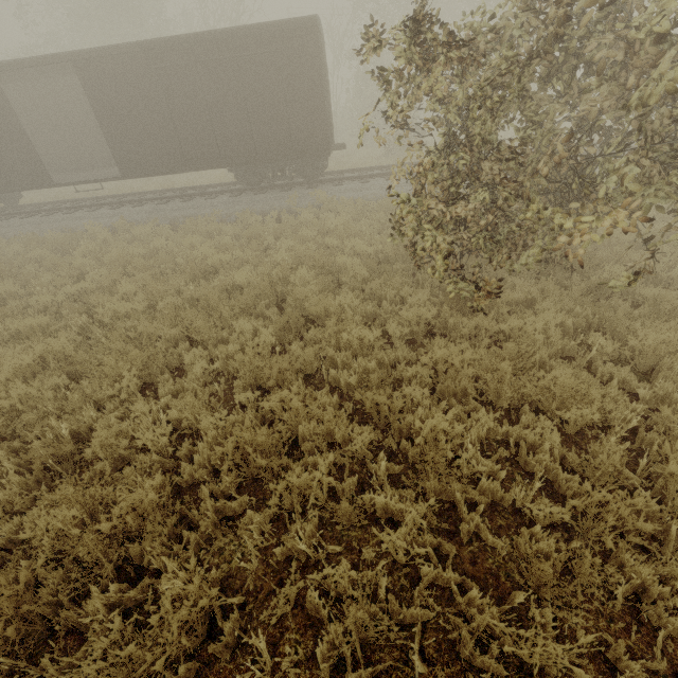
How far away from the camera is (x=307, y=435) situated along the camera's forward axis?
4137 millimetres

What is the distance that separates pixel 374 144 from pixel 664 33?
77.5 ft

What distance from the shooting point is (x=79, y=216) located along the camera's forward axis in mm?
13906

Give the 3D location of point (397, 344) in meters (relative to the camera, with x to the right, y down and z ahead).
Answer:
(0.97, 0.10, 5.61)

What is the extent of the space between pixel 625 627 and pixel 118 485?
4.90 m

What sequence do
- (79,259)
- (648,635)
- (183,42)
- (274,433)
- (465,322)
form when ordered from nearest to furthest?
(648,635) < (274,433) < (465,322) < (79,259) < (183,42)

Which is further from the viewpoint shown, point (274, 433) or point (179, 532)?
point (274, 433)

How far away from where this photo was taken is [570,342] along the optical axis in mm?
5312

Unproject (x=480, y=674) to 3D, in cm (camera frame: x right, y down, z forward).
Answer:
(96, 227, 229)

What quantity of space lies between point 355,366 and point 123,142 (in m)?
13.0

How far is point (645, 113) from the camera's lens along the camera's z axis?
4.12 metres

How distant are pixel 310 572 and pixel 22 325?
7.26 m

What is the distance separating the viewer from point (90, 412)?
475 centimetres

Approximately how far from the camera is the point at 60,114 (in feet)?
47.7

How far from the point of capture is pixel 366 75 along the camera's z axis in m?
22.5

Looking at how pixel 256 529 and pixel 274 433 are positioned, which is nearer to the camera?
pixel 256 529

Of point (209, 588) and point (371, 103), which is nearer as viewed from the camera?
point (209, 588)

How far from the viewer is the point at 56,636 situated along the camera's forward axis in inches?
116

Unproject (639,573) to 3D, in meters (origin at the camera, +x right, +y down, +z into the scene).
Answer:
(2.40, 1.88, 2.71)

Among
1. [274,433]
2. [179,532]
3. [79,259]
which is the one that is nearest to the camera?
[179,532]

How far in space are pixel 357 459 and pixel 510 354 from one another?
2552 mm

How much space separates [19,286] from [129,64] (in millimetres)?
7855

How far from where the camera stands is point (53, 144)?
15219mm
